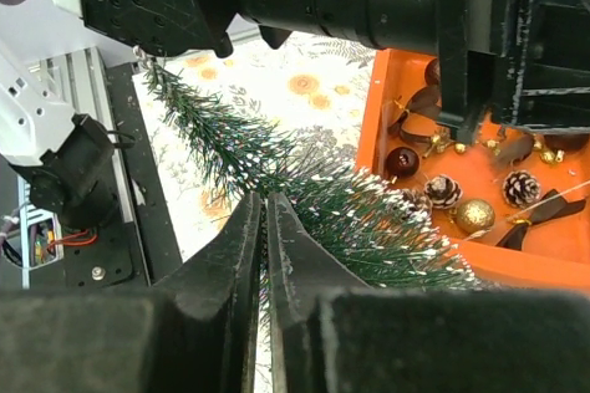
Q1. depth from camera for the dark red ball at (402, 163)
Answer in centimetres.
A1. The depth is 55.1 centimetres.

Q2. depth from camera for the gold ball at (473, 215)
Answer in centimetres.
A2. The depth is 50.2 centimetres.

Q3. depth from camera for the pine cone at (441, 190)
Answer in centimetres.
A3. The depth is 52.0 centimetres.

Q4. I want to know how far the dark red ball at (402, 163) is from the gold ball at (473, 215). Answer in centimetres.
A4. Roughly 9.4 centimetres.

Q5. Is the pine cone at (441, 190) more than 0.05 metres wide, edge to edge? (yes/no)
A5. no

